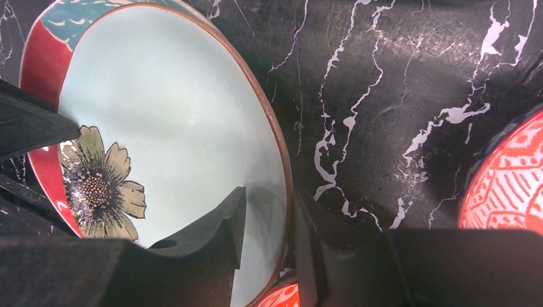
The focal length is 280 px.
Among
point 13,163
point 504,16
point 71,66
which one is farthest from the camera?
point 13,163

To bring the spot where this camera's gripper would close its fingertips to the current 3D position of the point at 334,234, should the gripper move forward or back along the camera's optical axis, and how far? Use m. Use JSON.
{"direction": "back", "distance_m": 0.068}

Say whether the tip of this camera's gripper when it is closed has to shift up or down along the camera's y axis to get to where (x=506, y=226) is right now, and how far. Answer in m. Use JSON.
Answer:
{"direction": "down", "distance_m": 0.019}

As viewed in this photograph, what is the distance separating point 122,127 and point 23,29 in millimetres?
137

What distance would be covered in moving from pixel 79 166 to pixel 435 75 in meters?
0.25

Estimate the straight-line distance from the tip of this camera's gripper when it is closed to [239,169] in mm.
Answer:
17

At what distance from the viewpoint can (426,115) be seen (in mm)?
155

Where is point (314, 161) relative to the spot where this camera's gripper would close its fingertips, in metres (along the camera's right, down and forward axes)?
(0.035, -0.014, 0.034)

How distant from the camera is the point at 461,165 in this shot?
156 millimetres

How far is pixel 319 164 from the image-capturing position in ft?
0.60

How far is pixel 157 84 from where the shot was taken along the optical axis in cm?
17.2

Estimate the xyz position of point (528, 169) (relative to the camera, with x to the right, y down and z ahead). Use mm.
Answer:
(129, 7, 138)

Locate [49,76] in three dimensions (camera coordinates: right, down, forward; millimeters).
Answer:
(-165, -59, 204)

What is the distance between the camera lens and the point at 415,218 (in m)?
0.17

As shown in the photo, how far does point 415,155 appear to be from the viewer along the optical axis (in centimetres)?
16.2

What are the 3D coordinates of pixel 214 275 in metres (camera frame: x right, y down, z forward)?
(-0.015, 0.030, 0.071)

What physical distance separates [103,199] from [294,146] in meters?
0.15

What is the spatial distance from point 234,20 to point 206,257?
0.507 feet

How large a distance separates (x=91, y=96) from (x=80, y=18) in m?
0.05

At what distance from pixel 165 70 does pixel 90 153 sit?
99 millimetres

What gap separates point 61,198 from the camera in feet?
0.74

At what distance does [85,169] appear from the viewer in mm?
213

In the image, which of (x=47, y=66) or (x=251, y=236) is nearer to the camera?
(x=251, y=236)

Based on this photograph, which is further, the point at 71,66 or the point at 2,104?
the point at 71,66

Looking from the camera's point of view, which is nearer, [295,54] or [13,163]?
[295,54]

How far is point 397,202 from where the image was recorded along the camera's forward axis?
0.17 m

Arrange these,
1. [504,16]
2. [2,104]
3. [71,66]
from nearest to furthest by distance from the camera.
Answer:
1. [504,16]
2. [2,104]
3. [71,66]
